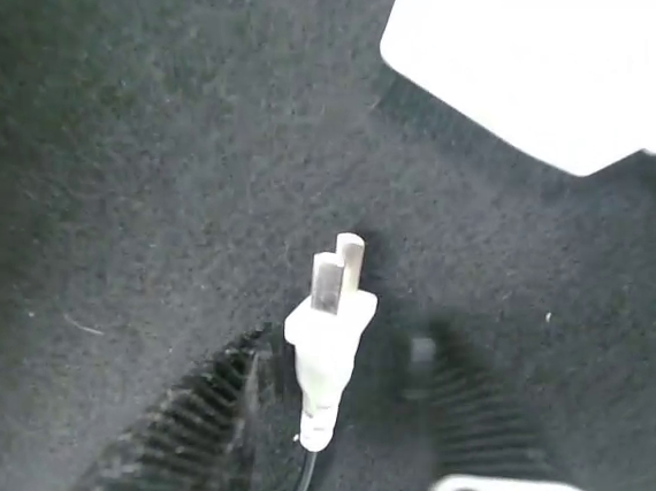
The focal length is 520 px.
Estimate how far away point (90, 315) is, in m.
0.127
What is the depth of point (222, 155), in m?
0.111
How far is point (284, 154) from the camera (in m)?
0.111
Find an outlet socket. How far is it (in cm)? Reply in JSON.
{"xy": [544, 69], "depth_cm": 8.9}
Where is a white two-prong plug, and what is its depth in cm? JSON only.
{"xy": [328, 328], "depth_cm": 10.9}
